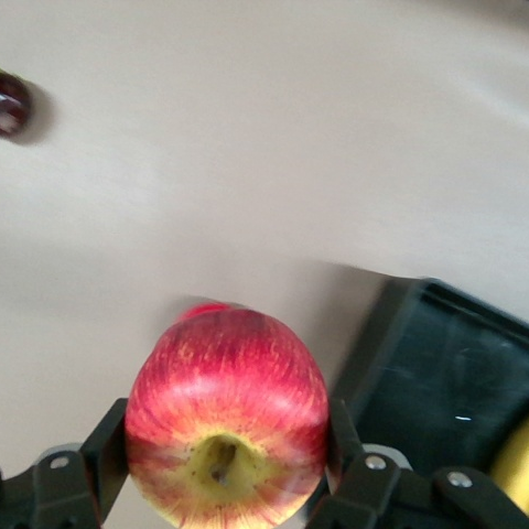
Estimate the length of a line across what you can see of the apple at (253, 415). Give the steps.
Real size: about 6.4 cm
Edge pixels: (126, 415), (327, 415)
Size in the image = 327 - 126 = 201 px
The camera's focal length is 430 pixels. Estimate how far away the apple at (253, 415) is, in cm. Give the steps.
Depth = focal length * real size / size in the image = 430 * 6.4 / 201 = 13.7 cm
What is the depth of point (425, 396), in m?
0.468
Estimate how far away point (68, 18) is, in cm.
42.2
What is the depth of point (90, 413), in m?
0.464
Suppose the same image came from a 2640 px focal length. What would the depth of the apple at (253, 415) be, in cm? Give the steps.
Depth = focal length * real size / size in the image = 2640 * 6.4 / 201 = 84.1 cm
